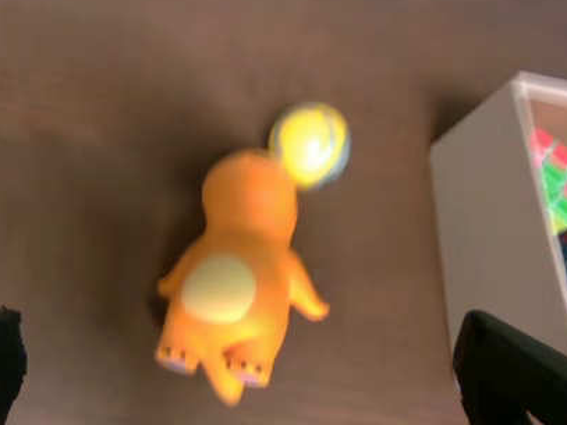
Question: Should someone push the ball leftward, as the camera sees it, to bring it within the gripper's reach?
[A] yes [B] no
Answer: [A]

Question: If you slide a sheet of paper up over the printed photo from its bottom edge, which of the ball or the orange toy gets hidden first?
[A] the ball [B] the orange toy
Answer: [B]

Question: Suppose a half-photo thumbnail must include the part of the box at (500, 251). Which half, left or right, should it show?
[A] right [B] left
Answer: [A]

